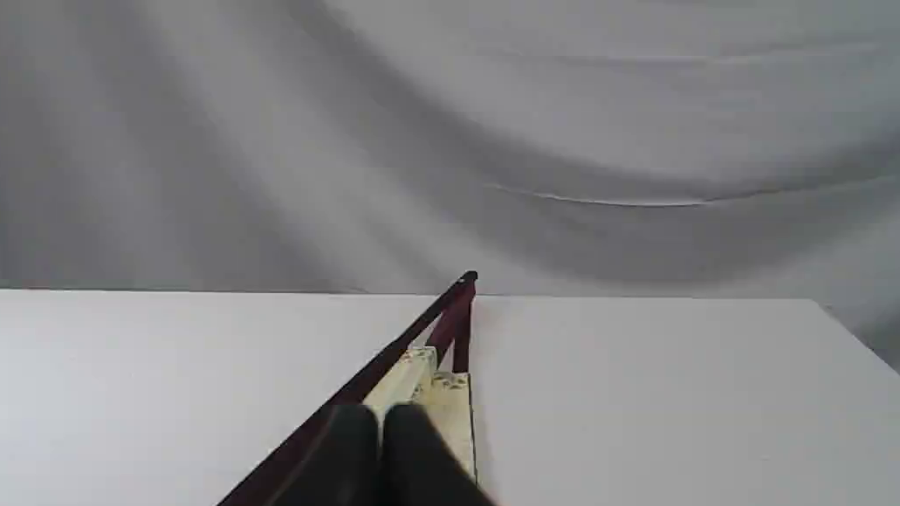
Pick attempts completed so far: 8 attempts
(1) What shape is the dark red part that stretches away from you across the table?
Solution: It is long, thin and mostly straight.
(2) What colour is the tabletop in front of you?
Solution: White
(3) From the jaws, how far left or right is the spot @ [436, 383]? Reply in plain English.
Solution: That's 4.4 cm to the right.
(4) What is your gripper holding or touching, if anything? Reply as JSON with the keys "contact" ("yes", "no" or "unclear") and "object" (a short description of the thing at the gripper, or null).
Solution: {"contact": "unclear", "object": "long dark red item with cream patterned parts"}
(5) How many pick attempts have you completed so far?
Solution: 8 attempts
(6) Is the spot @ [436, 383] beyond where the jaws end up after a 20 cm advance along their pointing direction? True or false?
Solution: True
